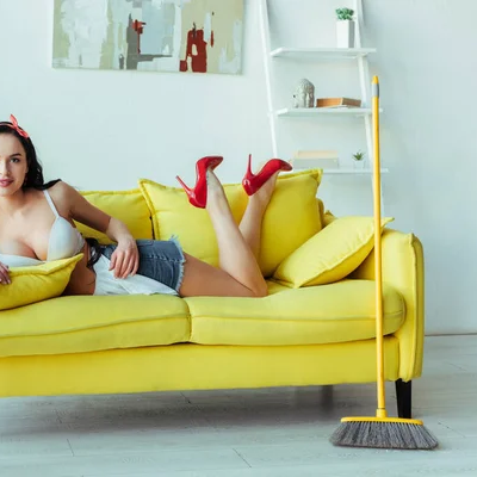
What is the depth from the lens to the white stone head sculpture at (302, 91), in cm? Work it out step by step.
Edges: (303, 78), (303, 108)
Physical span across the line of sight ≈ 14.2 cm
Span in pixels = 108 − 78 = 30 px
Focal length ≈ 840 px
Distance from the camera = focal length × physical span / span in pixels = 840 × 14.2 / 30 = 397.6 cm
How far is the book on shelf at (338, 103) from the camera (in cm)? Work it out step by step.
Edges: (316, 102), (361, 102)
Physical span across the line of sight ≈ 21.4 cm
Span in pixels = 361 − 316 = 45 px
Distance from the camera = focal length × physical span / span in pixels = 840 × 21.4 / 45 = 399.5 cm
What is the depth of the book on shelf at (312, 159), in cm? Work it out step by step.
Edges: (291, 160), (338, 159)
Physical span across the line of sight ≈ 22.2 cm
Span in pixels = √((338 − 291)² + (160 − 159)²) = 47 px
Distance from the camera = focal length × physical span / span in pixels = 840 × 22.2 / 47 = 396.8 cm
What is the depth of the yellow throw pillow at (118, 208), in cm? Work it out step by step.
Edges: (75, 224), (152, 224)
Physical span across the line of sight ≈ 29.8 cm
Span in pixels = 152 − 75 = 77 px
Distance from the camera = focal length × physical span / span in pixels = 840 × 29.8 / 77 = 325.1 cm
